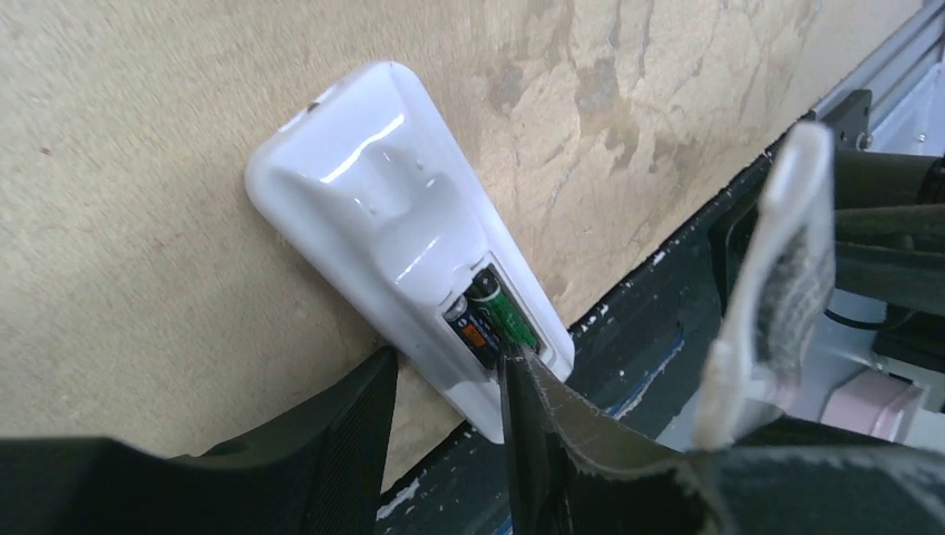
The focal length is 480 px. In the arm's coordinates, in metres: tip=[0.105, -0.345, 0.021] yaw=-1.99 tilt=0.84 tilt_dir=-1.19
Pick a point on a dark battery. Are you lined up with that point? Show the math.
Dark battery: at (470, 326)
Going straight down, the gripper lands at: (454, 350)
Offset right in the picture ≈ 0.003 m
Offset up in the picture ≈ 0.008 m
Picture right, in the arm's axes = (cos(yaw), sin(yaw)) = (cos(-1.99), sin(-1.99)) = (-0.407, -0.913)
Picture up, in the arm's axes = (-sin(yaw), cos(yaw)) = (0.913, -0.407)
Move = offset right * picture right + offset up * picture up = 0.003 * (-0.407, -0.913) + 0.008 * (0.913, -0.407) = (0.006, -0.006) m
Target = tip + move = (0.105, -0.345) + (0.006, -0.006) = (0.111, -0.351) m
Distance to move = sqrt(0.006^2 + (-0.006)^2) = 0.008 m
Lined up (within 0.02 m)? 0.008 < 0.02, so yes
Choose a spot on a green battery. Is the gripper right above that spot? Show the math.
Green battery: at (487, 295)
Going straight down, the gripper lands at: (454, 350)
Offset right in the picture ≈ 0.007 m
Offset up in the picture ≈ 0.018 m
Picture right, in the arm's axes = (cos(yaw), sin(yaw)) = (cos(-1.99), sin(-1.99)) = (-0.407, -0.913)
Picture up, in the arm's axes = (-sin(yaw), cos(yaw)) = (0.913, -0.407)
Move = offset right * picture right + offset up * picture up = 0.007 * (-0.407, -0.913) + 0.018 * (0.913, -0.407) = (0.014, -0.014) m
Target = tip + move = (0.105, -0.345) + (0.014, -0.014) = (0.119, -0.359) m
Distance to move = sqrt(0.014^2 + (-0.014)^2) = 0.01980 m
Lined up (within 0.02 m)? 0.01980 < 0.02, so yes
